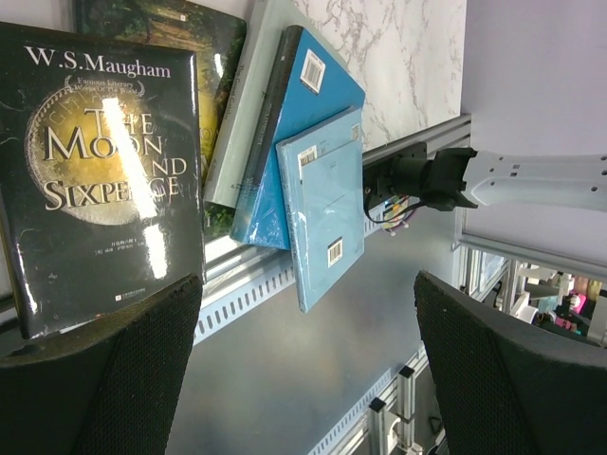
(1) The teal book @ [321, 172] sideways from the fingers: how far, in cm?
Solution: 1.5 cm right
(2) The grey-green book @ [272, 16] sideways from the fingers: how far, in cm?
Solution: 3.3 cm left
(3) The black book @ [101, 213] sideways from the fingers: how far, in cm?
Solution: 16.1 cm left
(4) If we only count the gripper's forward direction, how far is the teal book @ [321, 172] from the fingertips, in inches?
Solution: 8.9 in
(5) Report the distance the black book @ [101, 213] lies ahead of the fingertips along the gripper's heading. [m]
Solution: 0.113 m
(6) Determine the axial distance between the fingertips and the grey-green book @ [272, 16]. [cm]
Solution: 30.4 cm
